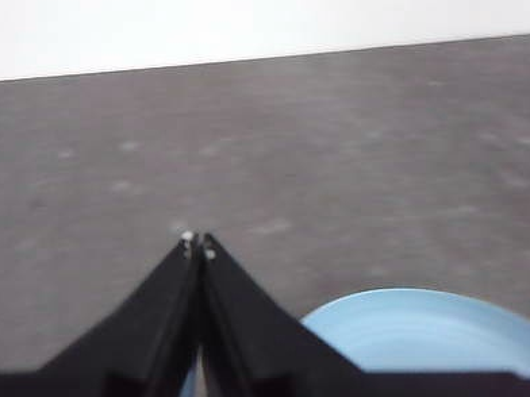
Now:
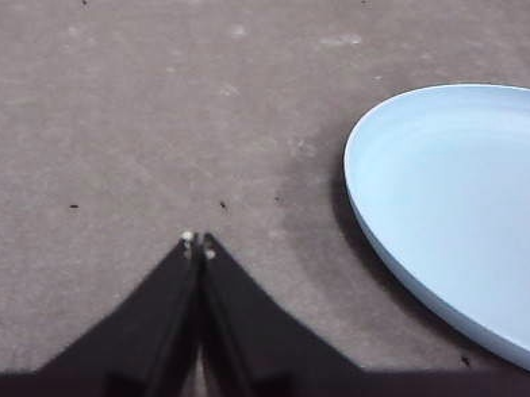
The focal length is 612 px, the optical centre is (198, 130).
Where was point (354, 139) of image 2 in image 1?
hidden
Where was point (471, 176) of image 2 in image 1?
hidden
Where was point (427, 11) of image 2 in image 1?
[346, 182]
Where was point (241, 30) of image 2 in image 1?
[179, 224]
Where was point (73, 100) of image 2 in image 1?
[25, 334]
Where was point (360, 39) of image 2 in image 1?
[287, 224]
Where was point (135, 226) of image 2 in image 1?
out of view
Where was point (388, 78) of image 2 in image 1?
[312, 271]
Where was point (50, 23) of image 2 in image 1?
[2, 236]
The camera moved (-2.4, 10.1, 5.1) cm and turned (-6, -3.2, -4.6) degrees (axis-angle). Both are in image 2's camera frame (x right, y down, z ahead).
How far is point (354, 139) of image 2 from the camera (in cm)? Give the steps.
In image 1: hidden, so can't triangulate
Estimated depth ≈ 31.5 cm
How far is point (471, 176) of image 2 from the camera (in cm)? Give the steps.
In image 1: hidden, so can't triangulate
Estimated depth ≈ 32.7 cm
